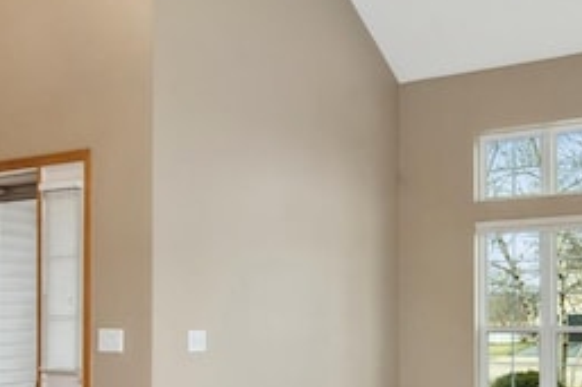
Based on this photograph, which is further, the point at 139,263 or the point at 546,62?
the point at 546,62

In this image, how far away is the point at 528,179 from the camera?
5.19 meters

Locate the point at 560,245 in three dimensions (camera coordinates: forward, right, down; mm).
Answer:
(4981, 2174, 395)

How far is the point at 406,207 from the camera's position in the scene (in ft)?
18.7

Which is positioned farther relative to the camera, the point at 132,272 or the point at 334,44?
the point at 334,44

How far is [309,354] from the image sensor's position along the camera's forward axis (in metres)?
4.45

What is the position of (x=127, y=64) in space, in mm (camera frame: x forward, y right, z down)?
(3755, -764, -615)

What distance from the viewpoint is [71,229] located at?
394 cm

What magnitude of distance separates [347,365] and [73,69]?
2577 mm

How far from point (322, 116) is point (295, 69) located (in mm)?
398

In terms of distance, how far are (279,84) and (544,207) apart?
224 centimetres

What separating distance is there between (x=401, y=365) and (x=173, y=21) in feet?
10.6

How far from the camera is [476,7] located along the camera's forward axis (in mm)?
5031

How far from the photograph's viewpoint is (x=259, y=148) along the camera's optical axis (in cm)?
426

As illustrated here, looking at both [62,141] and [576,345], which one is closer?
[62,141]

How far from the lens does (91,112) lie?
3.86m

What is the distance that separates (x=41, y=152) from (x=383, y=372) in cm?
291

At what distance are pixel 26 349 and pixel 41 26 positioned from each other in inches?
85.7

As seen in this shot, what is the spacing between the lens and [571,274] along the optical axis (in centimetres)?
489

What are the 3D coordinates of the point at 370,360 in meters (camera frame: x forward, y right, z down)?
(5.12, 0.63, 1.34)

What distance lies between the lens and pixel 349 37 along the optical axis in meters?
5.33
